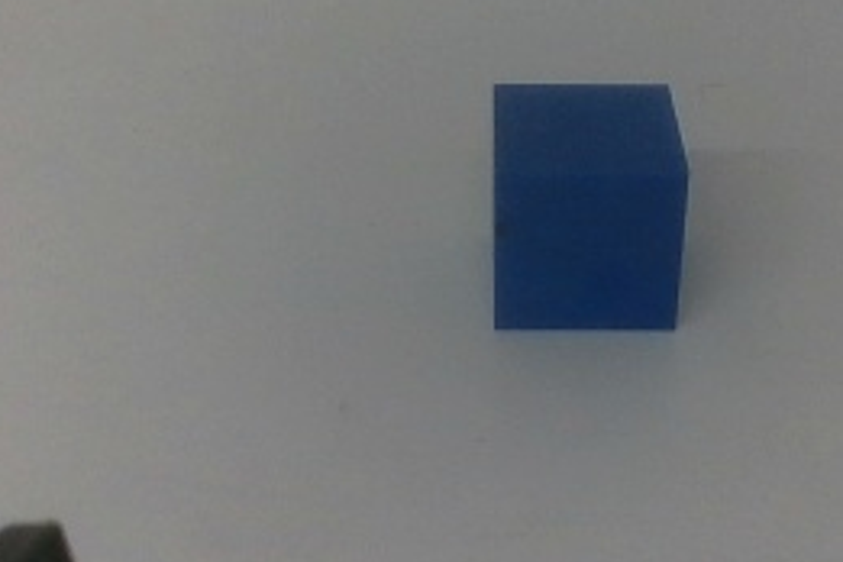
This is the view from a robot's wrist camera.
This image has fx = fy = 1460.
The camera sees the small matte blue cube near (592, 159) at a depth of 37 centimetres.
The small matte blue cube near (592, 159) is approximately 5 centimetres in width.
